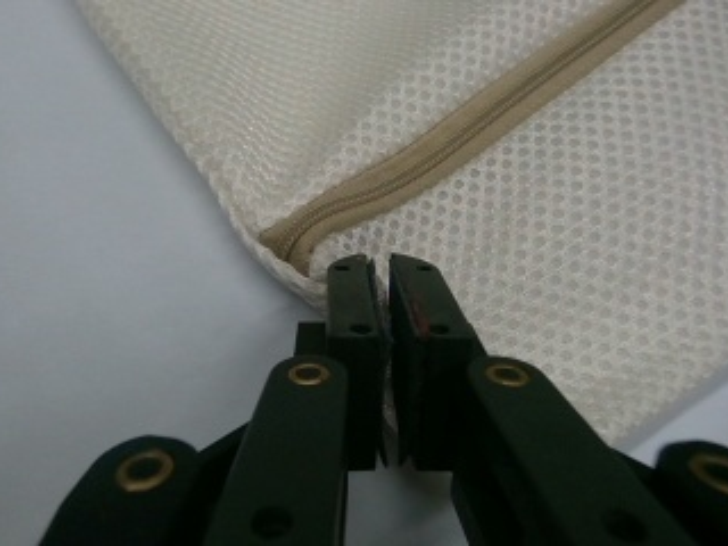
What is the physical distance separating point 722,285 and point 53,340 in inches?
7.16

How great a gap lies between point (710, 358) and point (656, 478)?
0.229 ft

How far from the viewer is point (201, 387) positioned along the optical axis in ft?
0.458

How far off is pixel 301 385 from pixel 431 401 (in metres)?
0.023

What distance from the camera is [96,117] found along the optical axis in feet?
0.532

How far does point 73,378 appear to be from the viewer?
0.138m

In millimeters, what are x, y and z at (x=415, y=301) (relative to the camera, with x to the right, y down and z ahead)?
(9, 5, 89)

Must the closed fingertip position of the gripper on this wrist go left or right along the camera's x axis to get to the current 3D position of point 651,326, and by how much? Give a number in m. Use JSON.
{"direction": "right", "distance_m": 0.066}

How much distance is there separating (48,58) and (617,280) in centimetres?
19.5

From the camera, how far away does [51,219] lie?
0.496 feet

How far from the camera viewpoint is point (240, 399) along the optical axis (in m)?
0.138

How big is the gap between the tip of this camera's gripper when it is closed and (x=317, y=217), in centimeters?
4.1

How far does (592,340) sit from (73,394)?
0.140 meters

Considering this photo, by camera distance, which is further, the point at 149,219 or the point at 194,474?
the point at 149,219

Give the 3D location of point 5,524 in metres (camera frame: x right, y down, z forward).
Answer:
(-0.096, 0.067, 0.124)

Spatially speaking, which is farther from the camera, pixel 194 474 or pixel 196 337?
pixel 196 337

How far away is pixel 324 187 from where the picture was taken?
14.6 cm

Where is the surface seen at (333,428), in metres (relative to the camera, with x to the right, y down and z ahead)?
(-0.004, 0.020, 0.062)

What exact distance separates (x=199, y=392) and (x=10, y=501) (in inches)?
2.24

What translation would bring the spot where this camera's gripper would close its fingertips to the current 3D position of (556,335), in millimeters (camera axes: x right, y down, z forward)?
(44, 8, 8)

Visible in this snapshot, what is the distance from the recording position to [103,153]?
0.521 ft

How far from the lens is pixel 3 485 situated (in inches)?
5.02

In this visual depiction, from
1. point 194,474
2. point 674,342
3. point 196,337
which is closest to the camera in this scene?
point 194,474

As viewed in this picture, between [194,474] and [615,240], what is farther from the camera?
[615,240]

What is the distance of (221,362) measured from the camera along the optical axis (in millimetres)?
142

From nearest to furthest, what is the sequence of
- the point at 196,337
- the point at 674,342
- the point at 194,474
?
1. the point at 194,474
2. the point at 674,342
3. the point at 196,337

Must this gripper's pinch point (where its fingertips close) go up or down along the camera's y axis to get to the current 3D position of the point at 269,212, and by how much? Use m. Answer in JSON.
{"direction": "up", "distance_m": 0.026}
